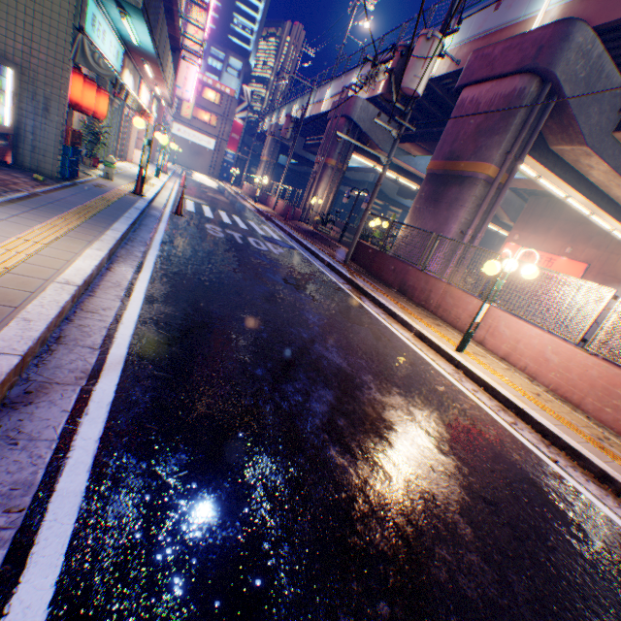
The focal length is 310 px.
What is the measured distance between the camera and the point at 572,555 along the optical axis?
106 inches

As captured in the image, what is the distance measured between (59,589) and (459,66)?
62.4 ft

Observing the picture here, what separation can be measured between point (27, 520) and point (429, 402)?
4226 mm

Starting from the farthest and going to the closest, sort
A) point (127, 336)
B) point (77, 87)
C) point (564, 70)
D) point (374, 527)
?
point (564, 70) → point (77, 87) → point (127, 336) → point (374, 527)

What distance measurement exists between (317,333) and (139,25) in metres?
9.37

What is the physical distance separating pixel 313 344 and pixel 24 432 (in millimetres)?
3379

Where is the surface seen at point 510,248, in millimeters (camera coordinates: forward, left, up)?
(26984, -17413, 5355)

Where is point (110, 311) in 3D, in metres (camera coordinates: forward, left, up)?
(3.50, 2.26, -0.02)

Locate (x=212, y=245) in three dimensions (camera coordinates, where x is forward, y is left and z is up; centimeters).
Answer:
(817, 259, 170)

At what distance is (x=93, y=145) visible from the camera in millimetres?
11516

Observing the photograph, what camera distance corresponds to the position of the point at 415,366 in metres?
5.54

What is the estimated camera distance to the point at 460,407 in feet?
15.3

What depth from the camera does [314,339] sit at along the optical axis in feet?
16.3

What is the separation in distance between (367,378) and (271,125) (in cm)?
4562

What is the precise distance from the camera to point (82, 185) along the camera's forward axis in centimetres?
809

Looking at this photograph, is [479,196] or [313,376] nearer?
[313,376]

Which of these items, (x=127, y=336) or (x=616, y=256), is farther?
(x=616, y=256)

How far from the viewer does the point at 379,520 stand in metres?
2.30

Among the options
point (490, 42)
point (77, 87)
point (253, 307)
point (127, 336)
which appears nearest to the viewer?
point (127, 336)

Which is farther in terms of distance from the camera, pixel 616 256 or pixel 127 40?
pixel 616 256

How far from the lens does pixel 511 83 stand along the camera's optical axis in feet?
34.2

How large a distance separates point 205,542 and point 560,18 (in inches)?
643

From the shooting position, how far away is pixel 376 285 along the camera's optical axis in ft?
35.3
